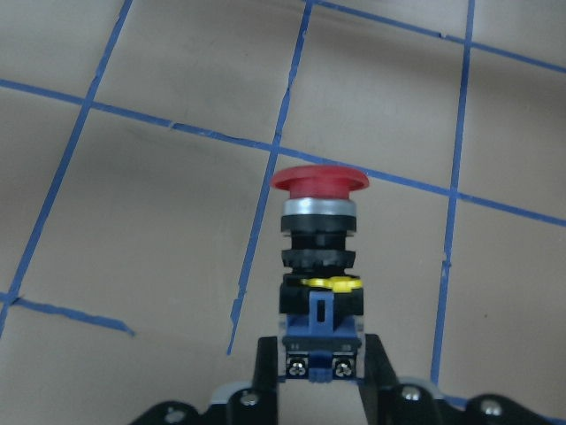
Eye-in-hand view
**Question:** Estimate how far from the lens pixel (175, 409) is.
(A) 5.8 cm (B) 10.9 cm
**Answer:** B

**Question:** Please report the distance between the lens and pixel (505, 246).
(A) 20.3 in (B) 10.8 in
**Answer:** A

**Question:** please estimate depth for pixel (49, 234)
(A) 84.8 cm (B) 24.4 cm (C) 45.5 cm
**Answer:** C

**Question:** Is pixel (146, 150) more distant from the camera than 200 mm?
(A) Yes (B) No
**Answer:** A

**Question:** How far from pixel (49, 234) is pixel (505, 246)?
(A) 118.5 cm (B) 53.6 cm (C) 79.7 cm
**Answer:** B

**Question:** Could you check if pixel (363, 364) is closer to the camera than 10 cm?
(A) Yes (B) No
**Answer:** B

